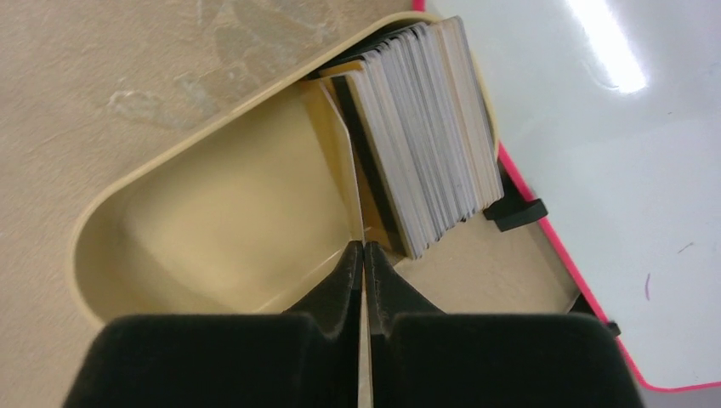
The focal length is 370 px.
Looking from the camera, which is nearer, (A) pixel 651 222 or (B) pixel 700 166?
(B) pixel 700 166

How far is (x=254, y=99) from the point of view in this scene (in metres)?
0.163

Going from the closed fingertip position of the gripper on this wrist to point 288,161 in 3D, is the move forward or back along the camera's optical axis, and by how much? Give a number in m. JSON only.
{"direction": "forward", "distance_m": 0.036}

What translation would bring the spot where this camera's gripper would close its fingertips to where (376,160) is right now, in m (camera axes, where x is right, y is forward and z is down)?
(0.005, 0.002, -0.036)

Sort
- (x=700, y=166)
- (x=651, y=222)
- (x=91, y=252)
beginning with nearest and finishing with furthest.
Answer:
1. (x=91, y=252)
2. (x=700, y=166)
3. (x=651, y=222)

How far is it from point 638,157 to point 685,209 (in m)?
0.053

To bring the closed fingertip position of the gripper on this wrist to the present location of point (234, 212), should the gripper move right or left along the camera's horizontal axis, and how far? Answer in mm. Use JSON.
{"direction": "left", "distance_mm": 64}

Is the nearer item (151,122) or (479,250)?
(151,122)

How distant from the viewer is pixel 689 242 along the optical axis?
0.239 metres

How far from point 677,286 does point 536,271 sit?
9.3cm

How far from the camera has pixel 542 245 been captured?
0.960 feet

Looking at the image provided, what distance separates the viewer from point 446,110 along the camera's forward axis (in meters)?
0.155

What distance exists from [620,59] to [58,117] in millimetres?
252

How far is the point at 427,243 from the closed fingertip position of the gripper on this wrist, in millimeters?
34

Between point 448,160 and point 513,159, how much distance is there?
0.079 metres

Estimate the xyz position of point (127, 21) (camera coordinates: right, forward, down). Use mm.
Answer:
(-96, 146, -76)

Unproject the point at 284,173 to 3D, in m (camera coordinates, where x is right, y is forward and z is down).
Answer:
(-0.042, 0.187, -0.018)

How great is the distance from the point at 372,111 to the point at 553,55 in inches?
4.20

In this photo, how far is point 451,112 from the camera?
15.6 centimetres

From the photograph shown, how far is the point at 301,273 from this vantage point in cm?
20.4

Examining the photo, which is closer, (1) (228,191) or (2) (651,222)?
(1) (228,191)

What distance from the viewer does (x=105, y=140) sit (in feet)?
0.503

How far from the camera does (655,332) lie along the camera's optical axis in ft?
0.979

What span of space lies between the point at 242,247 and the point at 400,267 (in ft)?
0.330

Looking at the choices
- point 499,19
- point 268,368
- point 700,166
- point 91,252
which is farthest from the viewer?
point 700,166

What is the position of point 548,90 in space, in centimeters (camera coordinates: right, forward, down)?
(9.6, 19.3, -6.3)

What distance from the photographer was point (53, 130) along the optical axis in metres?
0.145
